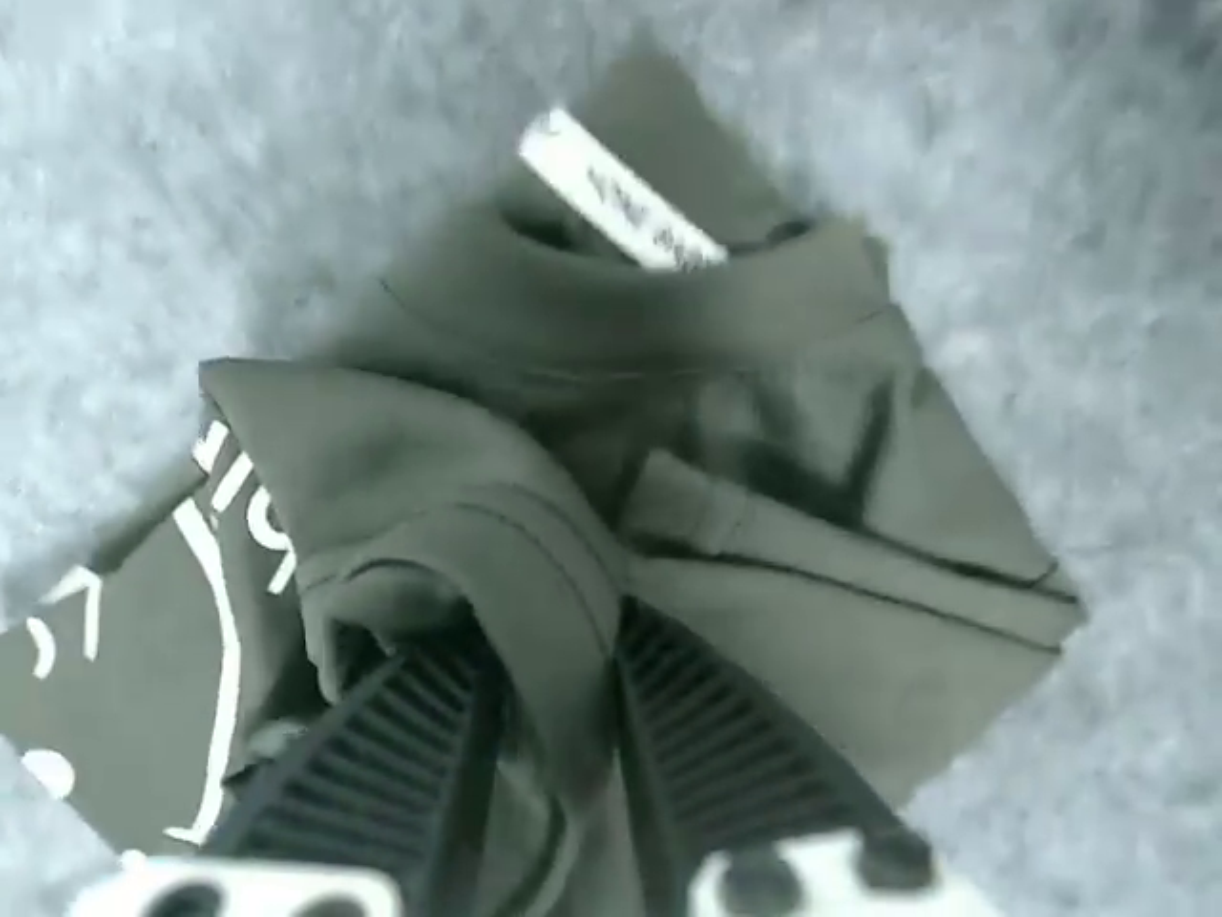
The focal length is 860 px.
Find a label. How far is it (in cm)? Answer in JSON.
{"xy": [558, 148], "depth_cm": 14.0}
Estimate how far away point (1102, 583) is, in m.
0.169
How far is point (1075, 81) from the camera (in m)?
0.156
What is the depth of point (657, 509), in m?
0.147
